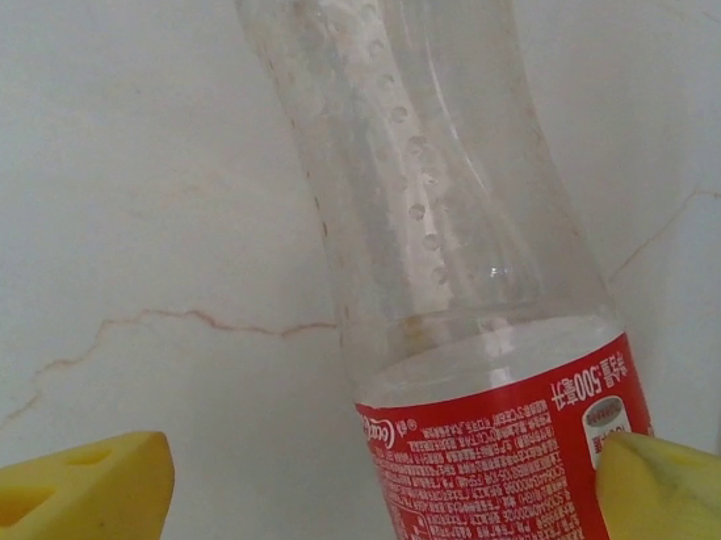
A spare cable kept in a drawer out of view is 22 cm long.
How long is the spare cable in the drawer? The spare cable is 22 cm long.
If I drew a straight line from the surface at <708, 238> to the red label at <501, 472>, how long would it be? Estimated: 11.5 cm.
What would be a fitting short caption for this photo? Plastic bottle between yellow gripper fingers
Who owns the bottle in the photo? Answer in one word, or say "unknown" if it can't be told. Unknown
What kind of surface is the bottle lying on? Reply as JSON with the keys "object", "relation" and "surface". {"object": "bottle", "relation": "on", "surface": "white surface with reddish-brown veins"}
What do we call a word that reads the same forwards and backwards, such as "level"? A palindrome
